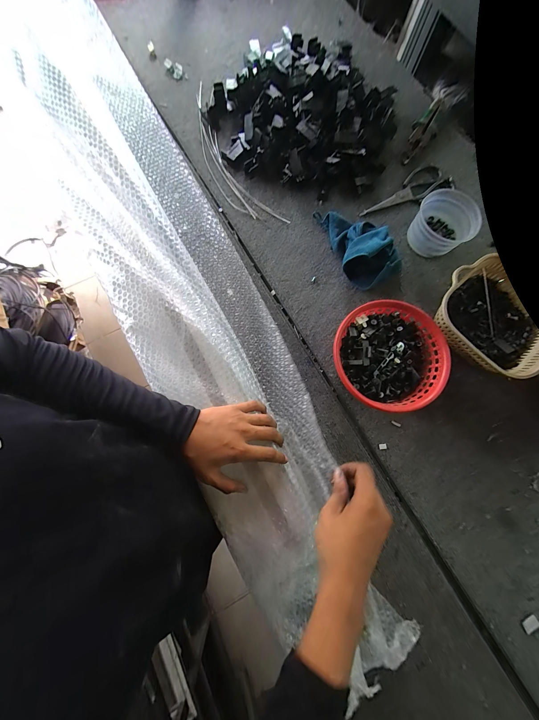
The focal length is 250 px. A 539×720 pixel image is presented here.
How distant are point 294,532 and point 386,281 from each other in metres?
0.49

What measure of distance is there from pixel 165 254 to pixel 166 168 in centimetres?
26.2

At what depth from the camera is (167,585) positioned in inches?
10.05

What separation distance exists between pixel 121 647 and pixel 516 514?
596mm

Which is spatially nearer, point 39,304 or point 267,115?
point 267,115

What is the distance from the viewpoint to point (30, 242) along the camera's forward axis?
4.868ft

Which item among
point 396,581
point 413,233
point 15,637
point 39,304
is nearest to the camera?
point 15,637

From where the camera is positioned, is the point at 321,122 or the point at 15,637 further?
the point at 321,122

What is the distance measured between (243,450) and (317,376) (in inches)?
8.09

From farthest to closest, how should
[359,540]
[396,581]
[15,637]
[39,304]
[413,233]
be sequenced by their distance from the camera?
[39,304] → [413,233] → [396,581] → [359,540] → [15,637]

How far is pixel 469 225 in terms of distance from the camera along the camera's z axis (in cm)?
48.2

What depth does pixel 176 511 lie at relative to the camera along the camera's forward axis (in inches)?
12.22

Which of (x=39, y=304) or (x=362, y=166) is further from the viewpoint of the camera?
(x=39, y=304)

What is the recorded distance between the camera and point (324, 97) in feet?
1.78

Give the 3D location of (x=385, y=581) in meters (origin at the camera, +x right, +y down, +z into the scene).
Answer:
(0.196, 0.373, 0.427)

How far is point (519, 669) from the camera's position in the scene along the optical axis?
1.290 feet

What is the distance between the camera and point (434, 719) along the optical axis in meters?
0.39

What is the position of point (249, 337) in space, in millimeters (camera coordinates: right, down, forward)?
(-40, -45, 502)

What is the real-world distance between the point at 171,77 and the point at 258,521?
99.9 centimetres

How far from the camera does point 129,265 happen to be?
461 mm

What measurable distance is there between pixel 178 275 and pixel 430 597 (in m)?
0.70

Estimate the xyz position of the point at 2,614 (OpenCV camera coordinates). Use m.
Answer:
(-0.145, 0.138, 0.138)

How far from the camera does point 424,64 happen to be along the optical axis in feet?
3.58
